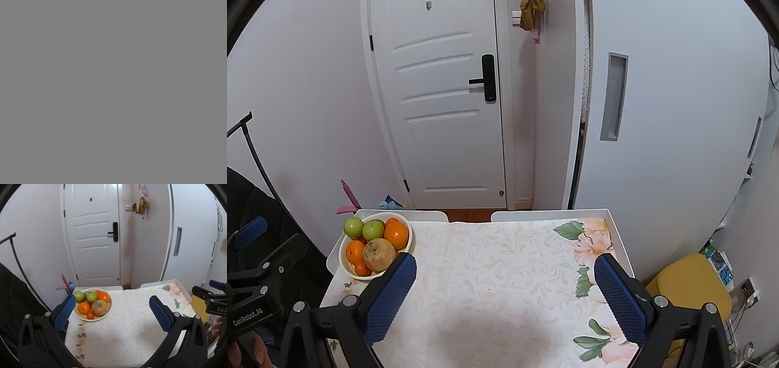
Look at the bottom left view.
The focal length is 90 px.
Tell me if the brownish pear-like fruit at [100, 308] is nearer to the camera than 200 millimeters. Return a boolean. False
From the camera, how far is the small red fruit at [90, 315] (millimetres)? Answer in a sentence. From the lens, the small red fruit at [90, 315] is about 309 millimeters away.
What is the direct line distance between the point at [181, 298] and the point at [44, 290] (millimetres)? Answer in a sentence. Measured in 3D, the distance from the point at [181, 298] to the point at [44, 290] is 1095 millimeters.
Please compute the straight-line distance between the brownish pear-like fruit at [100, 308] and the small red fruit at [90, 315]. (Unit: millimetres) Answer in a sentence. The direct distance between the brownish pear-like fruit at [100, 308] and the small red fruit at [90, 315] works out to 54 millimeters.
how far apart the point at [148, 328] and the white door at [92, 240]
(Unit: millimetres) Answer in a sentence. The white door at [92, 240] lies at a distance from the point at [148, 328] of about 1163 millimeters.
